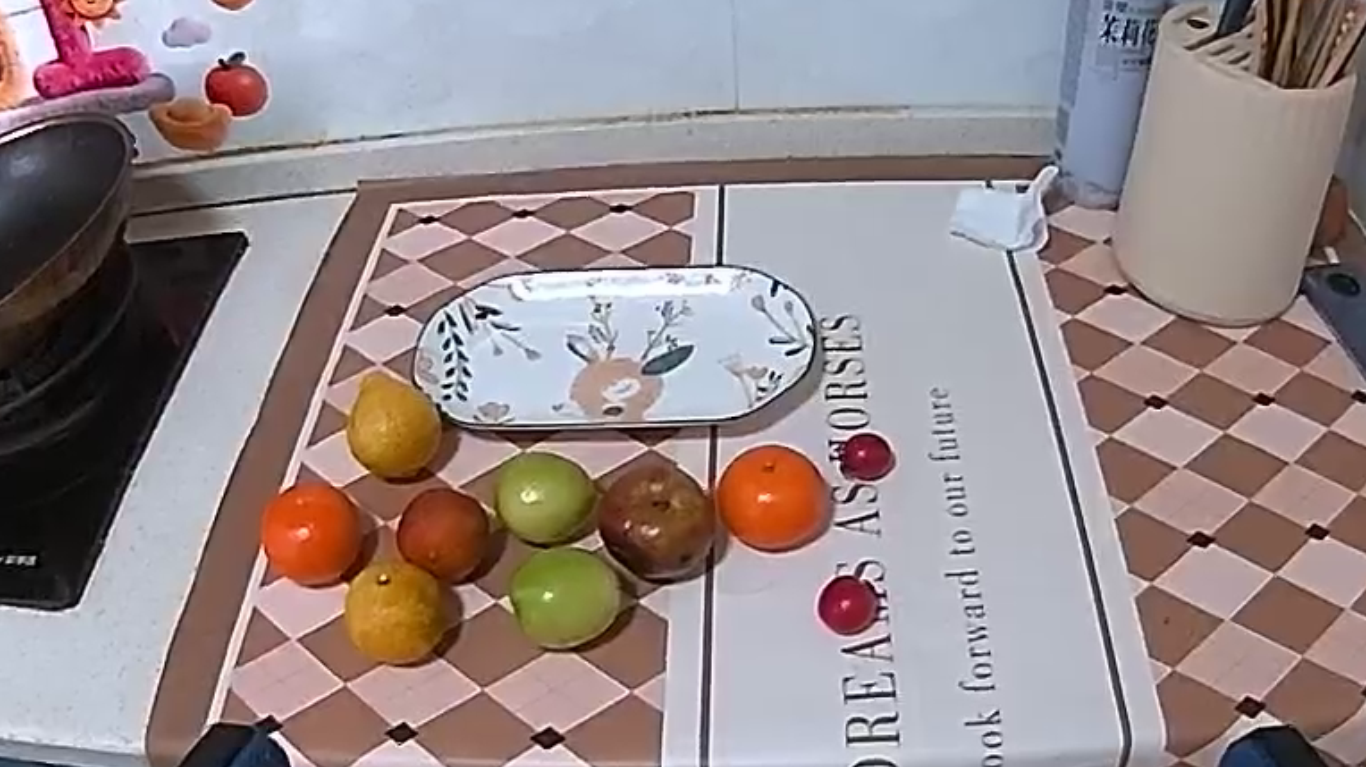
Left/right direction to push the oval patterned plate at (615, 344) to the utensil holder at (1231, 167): right.
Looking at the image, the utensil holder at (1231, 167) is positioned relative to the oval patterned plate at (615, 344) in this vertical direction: up.
